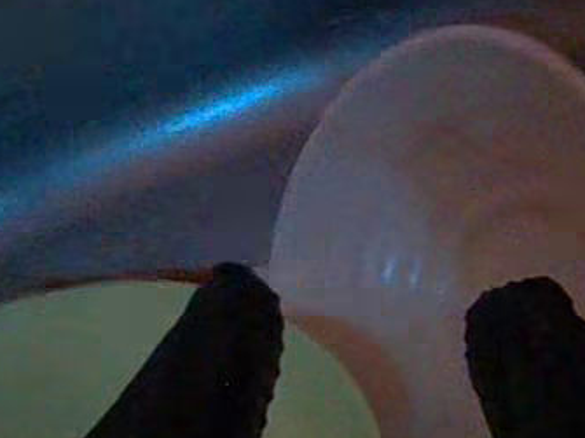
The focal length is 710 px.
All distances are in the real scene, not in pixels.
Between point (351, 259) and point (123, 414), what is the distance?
0.593 feet

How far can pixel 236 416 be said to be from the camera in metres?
0.076

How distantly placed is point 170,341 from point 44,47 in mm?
261

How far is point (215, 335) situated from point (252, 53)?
0.829 ft

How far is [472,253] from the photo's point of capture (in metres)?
0.226

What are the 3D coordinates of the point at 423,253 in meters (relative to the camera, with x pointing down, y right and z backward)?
(0.012, 0.045, -0.237)

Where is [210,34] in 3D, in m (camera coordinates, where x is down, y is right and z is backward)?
(-0.081, -0.036, -0.314)

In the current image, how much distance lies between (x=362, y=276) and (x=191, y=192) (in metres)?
0.115

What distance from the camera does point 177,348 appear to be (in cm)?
8.0

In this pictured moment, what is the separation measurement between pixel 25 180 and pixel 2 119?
0.032 meters

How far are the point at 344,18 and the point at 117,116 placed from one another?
0.378ft

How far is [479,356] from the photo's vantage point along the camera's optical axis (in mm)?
91

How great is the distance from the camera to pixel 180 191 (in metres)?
0.331

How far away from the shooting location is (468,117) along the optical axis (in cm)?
21.0

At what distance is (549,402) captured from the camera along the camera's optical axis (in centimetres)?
7.5

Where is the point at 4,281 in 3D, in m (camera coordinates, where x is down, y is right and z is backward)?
(0.031, -0.140, -0.344)

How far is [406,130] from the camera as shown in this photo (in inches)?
9.06

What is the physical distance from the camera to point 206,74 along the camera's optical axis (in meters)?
0.326
